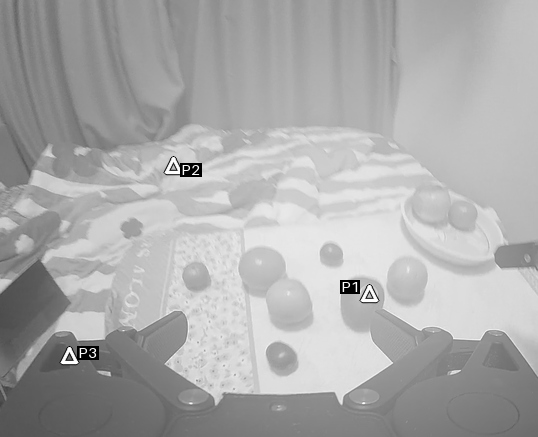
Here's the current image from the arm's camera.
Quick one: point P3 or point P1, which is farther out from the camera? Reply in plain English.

Point P1 sits farther back.

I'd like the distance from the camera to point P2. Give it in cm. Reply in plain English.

Roughly 100.4 cm.

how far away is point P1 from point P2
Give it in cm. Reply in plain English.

Somewhere around 88.2 cm.

